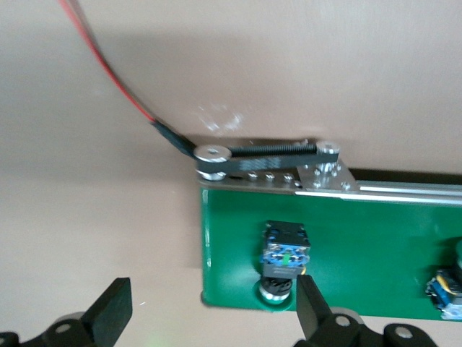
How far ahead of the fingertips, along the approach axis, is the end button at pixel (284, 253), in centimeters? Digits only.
6.6
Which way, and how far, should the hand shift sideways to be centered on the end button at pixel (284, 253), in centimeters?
5.3 to the right
